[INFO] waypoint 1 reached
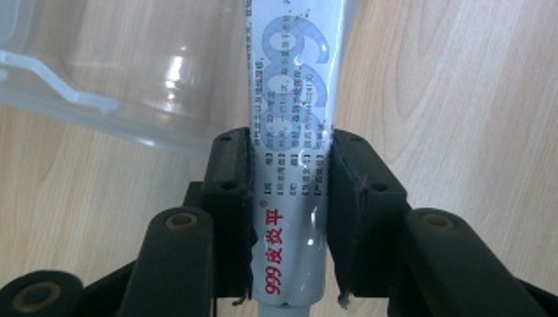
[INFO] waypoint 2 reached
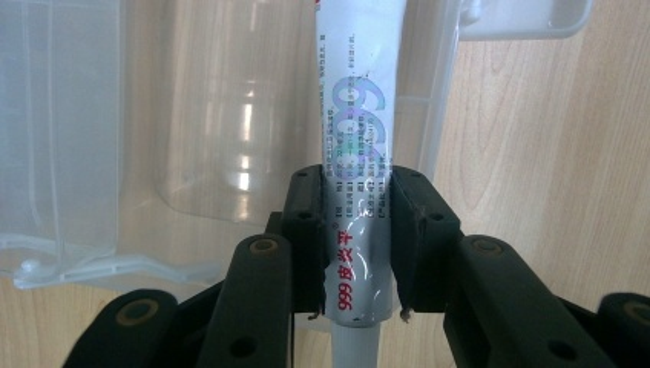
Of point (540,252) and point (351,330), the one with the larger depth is point (540,252).
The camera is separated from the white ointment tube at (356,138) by 9.2 centimeters.
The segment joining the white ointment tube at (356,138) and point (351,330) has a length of 5.5 centimeters.
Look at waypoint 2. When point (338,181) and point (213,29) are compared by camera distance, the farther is point (213,29).
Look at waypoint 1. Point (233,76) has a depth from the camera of 24.4 centimeters.
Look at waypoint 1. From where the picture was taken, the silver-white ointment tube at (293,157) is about 9.0 centimeters away.
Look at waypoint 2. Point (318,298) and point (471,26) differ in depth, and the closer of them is point (318,298).
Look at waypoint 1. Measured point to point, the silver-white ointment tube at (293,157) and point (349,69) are 16.2 centimeters apart.
